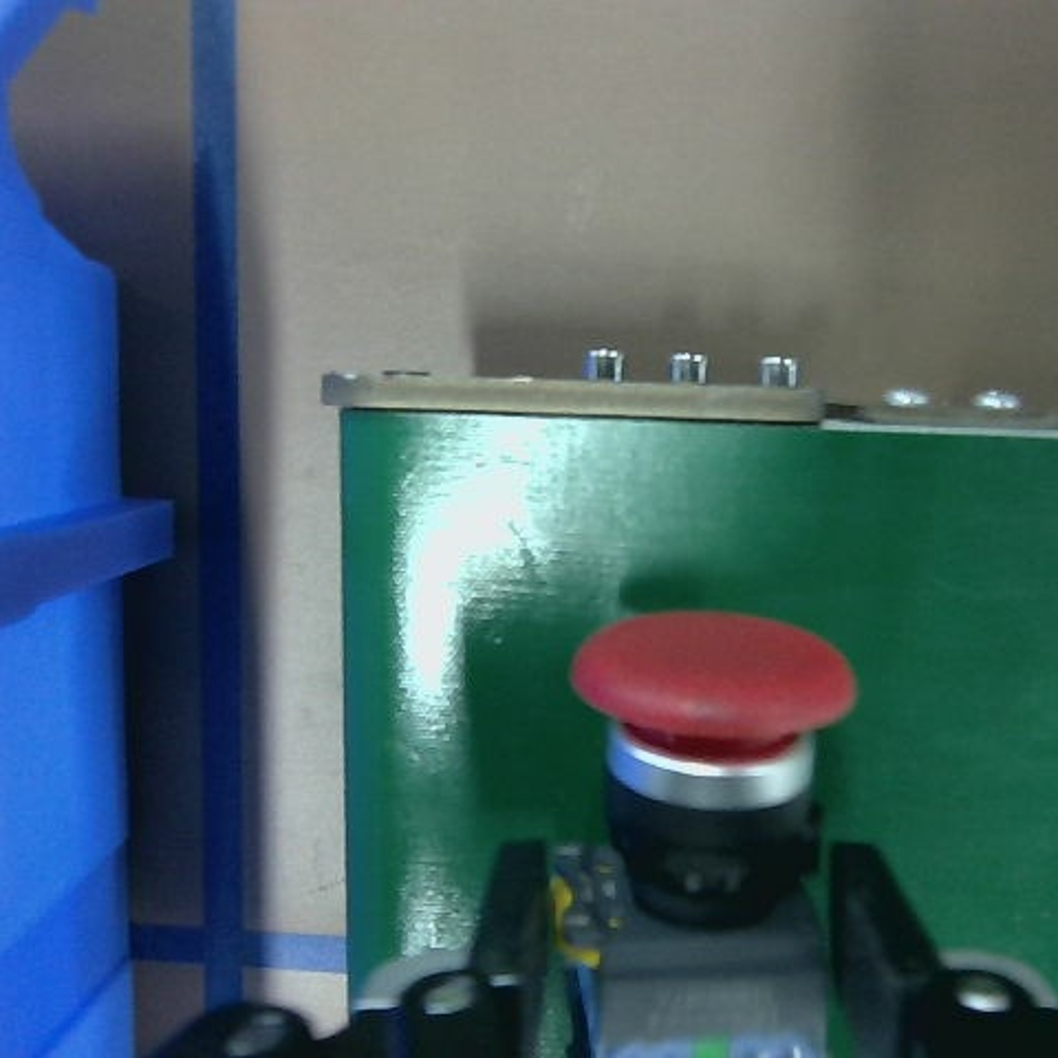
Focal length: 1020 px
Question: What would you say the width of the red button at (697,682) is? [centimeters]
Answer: Around 4.0 centimeters across.

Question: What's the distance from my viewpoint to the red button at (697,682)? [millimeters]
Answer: 139 millimeters.

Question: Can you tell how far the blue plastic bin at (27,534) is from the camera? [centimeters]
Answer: Somewhere near 18.2 centimeters.

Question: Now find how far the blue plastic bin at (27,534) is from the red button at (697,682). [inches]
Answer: Estimated: 5.0 inches.

